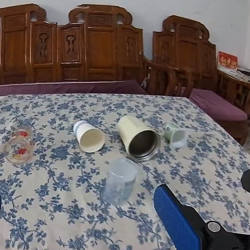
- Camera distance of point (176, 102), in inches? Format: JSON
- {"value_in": 37.5}
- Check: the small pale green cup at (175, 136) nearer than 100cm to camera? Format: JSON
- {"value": true}
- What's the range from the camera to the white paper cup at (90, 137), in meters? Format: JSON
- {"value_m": 0.493}
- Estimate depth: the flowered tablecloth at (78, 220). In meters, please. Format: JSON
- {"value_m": 0.313}
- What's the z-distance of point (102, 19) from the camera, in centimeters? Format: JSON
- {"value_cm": 139.7}
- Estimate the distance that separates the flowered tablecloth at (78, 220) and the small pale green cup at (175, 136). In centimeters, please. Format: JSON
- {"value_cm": 37.8}
